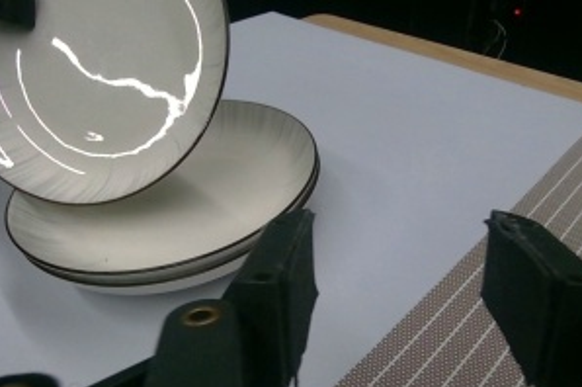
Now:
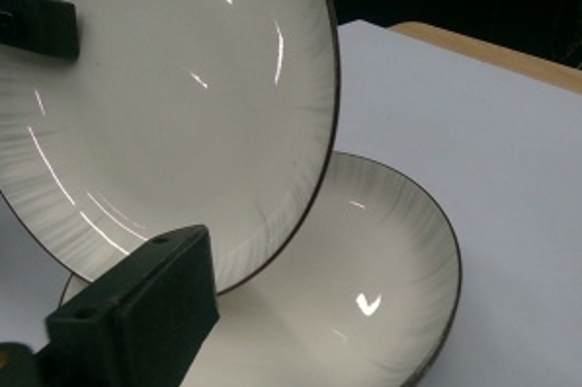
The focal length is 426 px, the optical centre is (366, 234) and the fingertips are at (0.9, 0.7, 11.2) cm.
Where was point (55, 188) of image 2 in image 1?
[11, 125]
